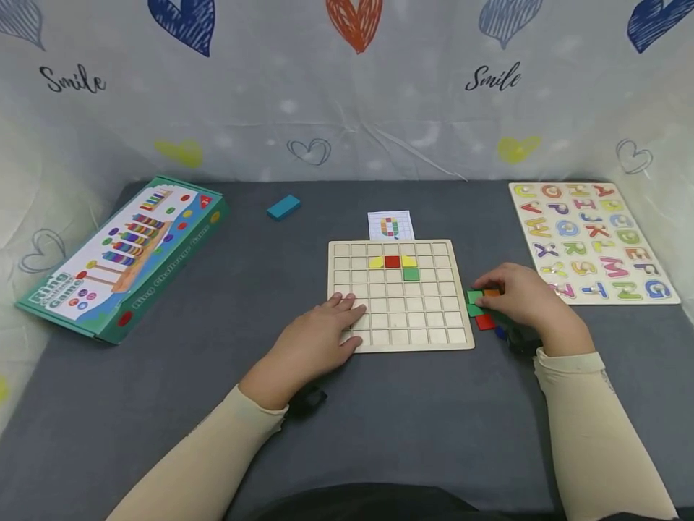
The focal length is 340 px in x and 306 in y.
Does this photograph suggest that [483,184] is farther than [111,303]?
Yes

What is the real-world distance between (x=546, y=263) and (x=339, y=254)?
1.192ft

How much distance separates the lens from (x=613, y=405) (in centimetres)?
37.5

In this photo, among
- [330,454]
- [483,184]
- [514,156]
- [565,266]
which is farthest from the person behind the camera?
[483,184]

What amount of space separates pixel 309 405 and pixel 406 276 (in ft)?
0.88

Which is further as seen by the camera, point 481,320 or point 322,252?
point 322,252

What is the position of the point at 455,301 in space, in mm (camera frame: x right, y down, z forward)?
(178, 74, 549)

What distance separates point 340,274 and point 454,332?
0.694ft

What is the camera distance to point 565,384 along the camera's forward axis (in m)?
0.40

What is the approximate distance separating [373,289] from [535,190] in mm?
401

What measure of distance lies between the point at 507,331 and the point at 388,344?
17.6cm

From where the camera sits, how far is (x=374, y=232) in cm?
63.2

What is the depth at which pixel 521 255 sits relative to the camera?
0.59 metres

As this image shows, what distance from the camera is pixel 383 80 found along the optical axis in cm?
51.2

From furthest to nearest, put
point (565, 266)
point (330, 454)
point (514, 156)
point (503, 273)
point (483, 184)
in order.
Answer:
point (483, 184) → point (514, 156) → point (565, 266) → point (503, 273) → point (330, 454)

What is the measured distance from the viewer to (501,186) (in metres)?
0.70

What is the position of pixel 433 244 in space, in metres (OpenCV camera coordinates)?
(0.157, -0.033, 0.612)

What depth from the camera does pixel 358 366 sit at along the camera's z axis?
0.50m

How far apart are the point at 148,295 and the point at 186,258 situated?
0.278 ft

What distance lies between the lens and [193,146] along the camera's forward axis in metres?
0.63

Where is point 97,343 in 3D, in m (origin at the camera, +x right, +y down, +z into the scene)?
(-0.369, 0.136, 0.532)

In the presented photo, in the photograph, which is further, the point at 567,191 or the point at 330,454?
the point at 567,191

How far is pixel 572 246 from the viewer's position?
0.59 metres
